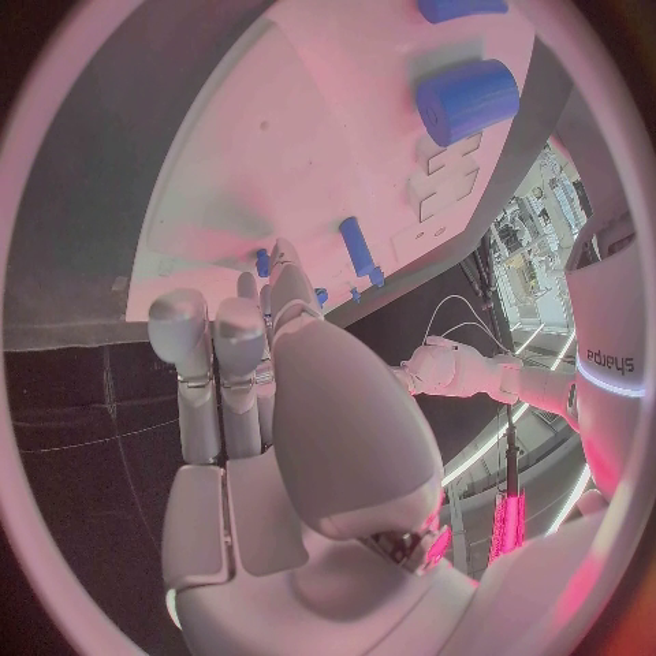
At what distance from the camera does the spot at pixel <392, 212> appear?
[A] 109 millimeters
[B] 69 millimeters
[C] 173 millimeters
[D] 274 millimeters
C
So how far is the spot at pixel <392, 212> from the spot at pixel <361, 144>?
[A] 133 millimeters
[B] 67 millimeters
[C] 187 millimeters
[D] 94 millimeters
D
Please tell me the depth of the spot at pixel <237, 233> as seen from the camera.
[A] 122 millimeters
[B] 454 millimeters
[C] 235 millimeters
A
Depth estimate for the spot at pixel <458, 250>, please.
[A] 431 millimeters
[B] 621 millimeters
A
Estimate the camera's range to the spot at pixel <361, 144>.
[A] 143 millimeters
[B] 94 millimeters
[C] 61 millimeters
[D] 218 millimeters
B
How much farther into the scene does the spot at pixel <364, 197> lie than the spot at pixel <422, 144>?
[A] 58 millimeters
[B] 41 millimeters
B
